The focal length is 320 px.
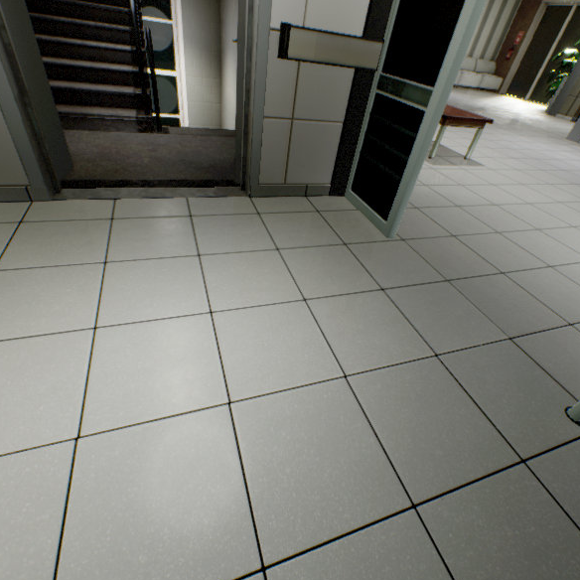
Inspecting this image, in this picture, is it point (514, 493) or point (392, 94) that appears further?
point (392, 94)

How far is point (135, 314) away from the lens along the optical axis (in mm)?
1495

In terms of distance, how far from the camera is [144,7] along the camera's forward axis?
619cm

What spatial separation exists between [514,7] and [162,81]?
15.4 metres

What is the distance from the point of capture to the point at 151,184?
2.57m

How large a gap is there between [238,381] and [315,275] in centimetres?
85

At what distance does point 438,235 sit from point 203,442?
2.28 meters

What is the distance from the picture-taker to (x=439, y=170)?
3.94 meters

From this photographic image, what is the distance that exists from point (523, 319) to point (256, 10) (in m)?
2.44

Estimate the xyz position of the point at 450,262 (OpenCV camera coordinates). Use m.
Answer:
(1.13, -0.19, 2.24)

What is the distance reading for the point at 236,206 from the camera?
2480mm

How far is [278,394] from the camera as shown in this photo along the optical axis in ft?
4.18

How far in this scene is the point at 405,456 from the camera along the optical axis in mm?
1154

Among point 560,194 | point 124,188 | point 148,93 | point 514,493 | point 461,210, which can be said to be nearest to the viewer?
point 514,493

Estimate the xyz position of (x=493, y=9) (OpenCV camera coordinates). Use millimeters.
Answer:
(8324, -11525, 12861)

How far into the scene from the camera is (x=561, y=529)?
104 centimetres

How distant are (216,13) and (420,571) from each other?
8.76m

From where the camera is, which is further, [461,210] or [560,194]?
[560,194]

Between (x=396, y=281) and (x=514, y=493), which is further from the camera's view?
(x=396, y=281)

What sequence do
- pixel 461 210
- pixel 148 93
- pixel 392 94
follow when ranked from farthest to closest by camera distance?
1. pixel 148 93
2. pixel 461 210
3. pixel 392 94

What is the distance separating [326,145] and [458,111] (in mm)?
2983

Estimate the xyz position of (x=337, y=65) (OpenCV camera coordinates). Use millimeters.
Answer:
(323, -1552, 2163)

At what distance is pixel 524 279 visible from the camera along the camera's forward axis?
7.22 feet
